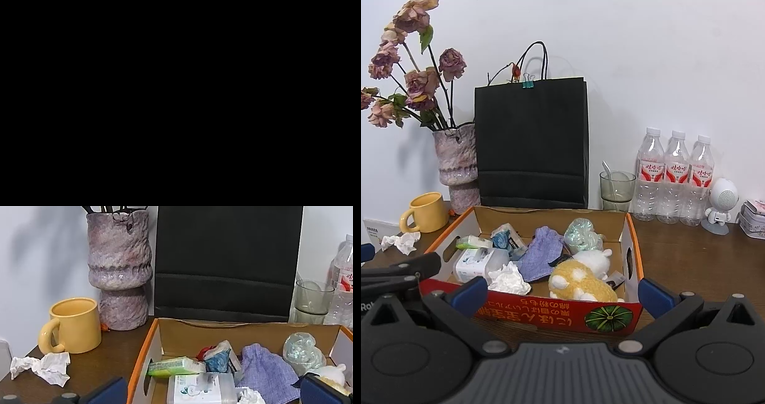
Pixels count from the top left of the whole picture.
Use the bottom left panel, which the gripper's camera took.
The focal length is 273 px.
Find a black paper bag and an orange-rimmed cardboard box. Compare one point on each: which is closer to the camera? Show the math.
Black paper bag: at (227, 243), depth ≈ 46.3 cm
Orange-rimmed cardboard box: at (140, 359), depth ≈ 32.2 cm
Depths: 32.2 < 46.3
Closer to the camera: orange-rimmed cardboard box
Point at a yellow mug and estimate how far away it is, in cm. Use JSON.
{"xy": [74, 325], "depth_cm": 42.5}
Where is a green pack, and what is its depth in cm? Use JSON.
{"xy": [176, 367], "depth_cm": 34.0}
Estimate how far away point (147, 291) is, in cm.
58.9
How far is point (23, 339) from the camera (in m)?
0.705
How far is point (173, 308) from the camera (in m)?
0.506
